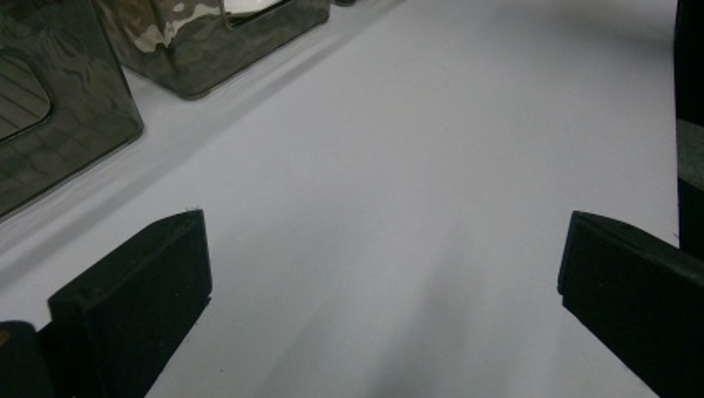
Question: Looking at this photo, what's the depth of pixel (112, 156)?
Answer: 0.181 m.

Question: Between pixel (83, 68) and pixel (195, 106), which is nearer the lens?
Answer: Pixel (83, 68).

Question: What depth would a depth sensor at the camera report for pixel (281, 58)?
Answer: 0.253 m.

